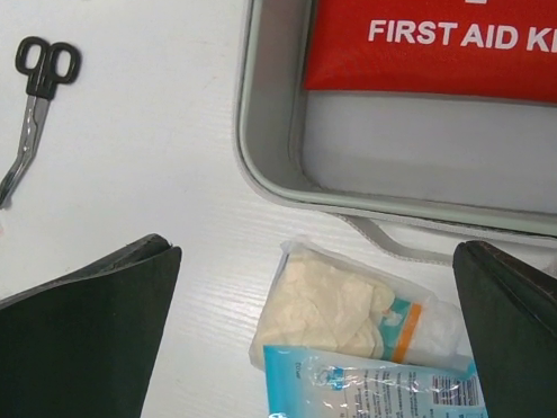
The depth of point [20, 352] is 7.9cm.
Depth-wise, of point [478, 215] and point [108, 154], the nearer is point [478, 215].
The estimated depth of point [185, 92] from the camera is 36.0cm.
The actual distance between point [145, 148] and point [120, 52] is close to 7.8cm.
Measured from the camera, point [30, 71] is 40.8cm away.
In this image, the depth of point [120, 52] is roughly 38.0cm.
